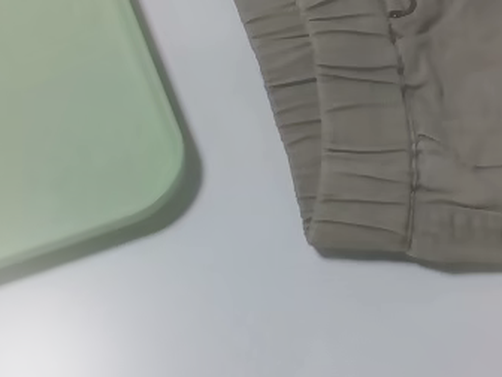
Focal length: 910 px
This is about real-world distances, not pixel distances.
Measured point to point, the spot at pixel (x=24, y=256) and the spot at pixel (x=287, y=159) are 12.0 centimeters apart.
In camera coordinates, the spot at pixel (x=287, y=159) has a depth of 40.4 centimeters.
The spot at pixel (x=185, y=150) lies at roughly 42.1 centimeters from the camera.
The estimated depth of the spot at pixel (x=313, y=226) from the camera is 37.3 centimeters.
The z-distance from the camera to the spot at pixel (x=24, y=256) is 39.3 centimeters.
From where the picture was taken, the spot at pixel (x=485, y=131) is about 40.7 centimeters away.
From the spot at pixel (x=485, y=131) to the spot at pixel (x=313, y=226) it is 9.7 centimeters.
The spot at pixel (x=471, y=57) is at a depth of 43.3 centimeters.
